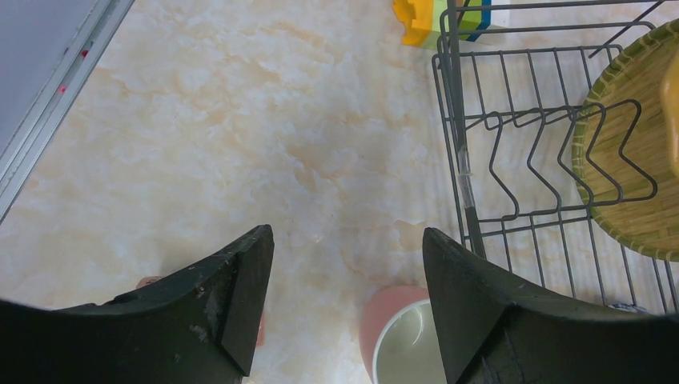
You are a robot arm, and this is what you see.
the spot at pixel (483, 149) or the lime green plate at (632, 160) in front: lime green plate at (632, 160)
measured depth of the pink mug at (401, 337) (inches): 12.3
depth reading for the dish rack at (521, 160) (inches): 13.6
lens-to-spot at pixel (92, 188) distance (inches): 11.5
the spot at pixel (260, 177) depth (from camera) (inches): 12.3
